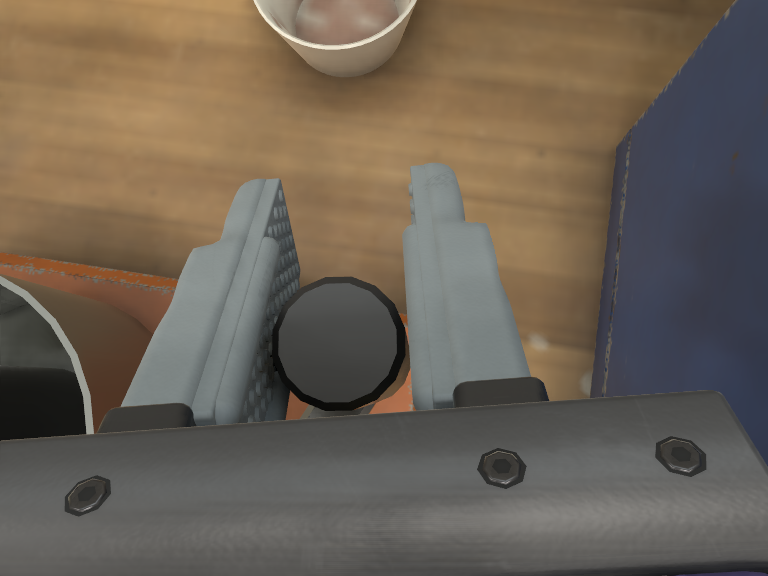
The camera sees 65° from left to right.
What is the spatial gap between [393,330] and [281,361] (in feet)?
0.07

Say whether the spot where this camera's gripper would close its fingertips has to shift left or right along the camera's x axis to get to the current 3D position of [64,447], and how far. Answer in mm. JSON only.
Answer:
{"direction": "left", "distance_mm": 28}

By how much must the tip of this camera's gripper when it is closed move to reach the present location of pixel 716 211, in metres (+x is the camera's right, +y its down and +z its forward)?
(0.140, -0.014, 0.088)

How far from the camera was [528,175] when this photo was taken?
0.41 meters

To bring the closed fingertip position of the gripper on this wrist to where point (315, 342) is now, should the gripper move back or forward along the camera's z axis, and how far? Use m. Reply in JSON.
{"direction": "back", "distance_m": 0.048}

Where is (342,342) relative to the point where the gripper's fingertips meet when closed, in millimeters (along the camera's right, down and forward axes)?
(1, 26, -48)

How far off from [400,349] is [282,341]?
2.1 cm

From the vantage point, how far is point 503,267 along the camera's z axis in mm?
396

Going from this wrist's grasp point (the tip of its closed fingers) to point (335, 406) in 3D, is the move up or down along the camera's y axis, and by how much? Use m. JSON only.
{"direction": "down", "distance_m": 0.037}

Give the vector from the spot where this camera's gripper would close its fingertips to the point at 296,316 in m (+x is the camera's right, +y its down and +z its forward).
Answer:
(-0.007, 0.022, -0.047)

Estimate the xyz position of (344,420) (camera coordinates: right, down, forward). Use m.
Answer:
(-0.004, 0.015, 0.068)

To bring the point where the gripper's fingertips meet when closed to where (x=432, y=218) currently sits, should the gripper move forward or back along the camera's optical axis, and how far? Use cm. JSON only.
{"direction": "back", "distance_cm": 3.1}

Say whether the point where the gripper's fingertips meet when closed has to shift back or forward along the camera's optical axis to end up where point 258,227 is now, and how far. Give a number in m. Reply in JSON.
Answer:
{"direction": "back", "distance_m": 0.026}

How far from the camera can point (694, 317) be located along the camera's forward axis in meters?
0.24

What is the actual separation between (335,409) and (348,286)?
0.02 meters

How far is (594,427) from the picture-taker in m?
0.06

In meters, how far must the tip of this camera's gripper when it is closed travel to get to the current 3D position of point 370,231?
0.25

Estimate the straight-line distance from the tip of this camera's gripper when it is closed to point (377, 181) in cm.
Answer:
26.4

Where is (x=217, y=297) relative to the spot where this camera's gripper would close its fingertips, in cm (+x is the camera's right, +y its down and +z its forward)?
(-2.1, 1.9, -4.6)

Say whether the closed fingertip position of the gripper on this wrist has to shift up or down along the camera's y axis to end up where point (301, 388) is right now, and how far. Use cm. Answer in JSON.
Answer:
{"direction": "down", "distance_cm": 3.4}
